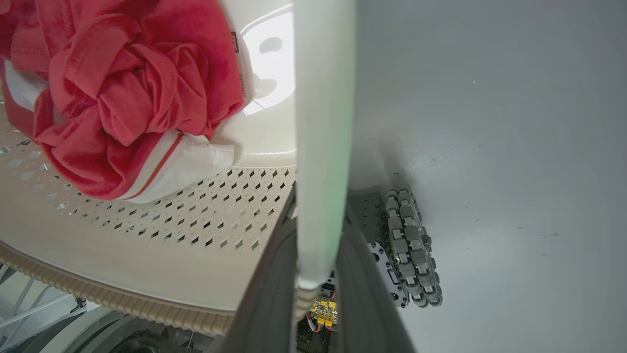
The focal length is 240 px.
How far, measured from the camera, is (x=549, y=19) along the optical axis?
0.307 meters

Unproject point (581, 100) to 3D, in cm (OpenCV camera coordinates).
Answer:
(39.9, -10.5, 33.8)

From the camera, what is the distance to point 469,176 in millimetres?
422

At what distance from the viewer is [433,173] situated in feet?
1.441

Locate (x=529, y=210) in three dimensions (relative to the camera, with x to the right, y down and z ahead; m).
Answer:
(0.387, 0.067, 0.417)

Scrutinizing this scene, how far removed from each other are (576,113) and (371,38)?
0.328 metres

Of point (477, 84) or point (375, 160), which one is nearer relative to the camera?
point (477, 84)

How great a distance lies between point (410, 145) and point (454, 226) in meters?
0.190

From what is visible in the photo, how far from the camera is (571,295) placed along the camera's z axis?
470mm

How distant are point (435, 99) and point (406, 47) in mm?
94

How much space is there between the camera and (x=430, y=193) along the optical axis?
45.6 cm

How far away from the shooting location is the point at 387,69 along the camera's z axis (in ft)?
1.270

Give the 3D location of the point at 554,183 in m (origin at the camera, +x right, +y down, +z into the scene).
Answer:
(0.404, 0.018, 0.388)

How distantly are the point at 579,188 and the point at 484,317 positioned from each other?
366 millimetres

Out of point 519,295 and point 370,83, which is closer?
point 370,83

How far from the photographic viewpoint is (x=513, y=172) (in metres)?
0.399

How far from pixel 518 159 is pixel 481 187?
0.070 meters

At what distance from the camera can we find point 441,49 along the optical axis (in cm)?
35.5

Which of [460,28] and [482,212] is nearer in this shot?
[460,28]

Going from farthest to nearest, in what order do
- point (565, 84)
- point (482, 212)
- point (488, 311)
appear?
1. point (488, 311)
2. point (482, 212)
3. point (565, 84)

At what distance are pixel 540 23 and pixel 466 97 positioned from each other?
0.126 m

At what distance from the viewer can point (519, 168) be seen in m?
0.394

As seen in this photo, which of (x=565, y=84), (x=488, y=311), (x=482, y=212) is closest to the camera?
(x=565, y=84)
